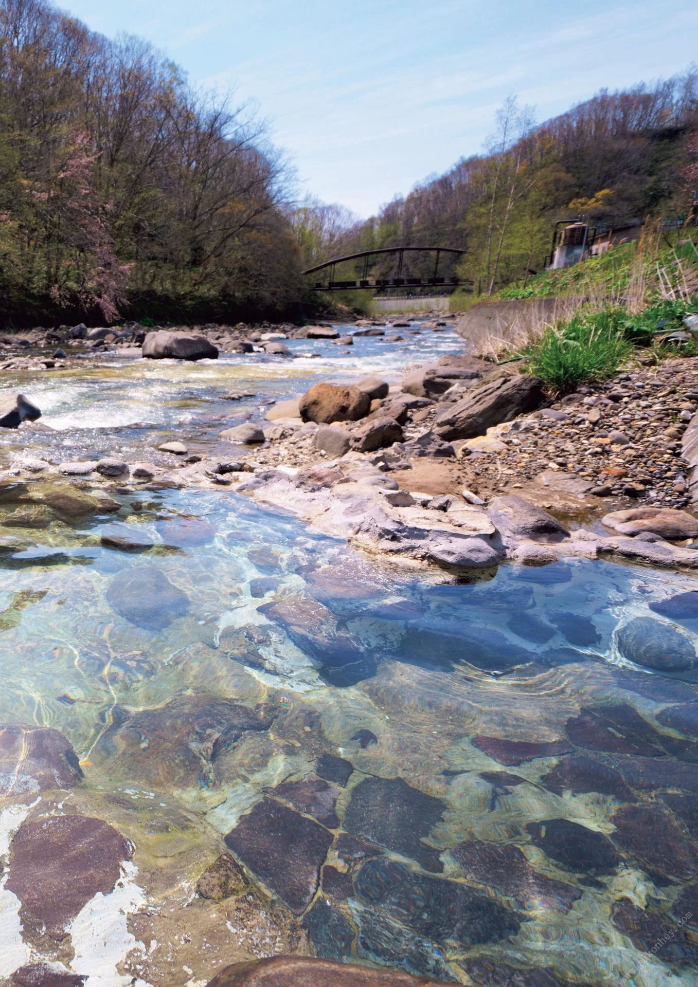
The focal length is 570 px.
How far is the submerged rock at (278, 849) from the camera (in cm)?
147.8
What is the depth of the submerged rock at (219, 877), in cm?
138.1
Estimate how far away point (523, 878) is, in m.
1.417
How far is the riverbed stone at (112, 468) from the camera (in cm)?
518.4
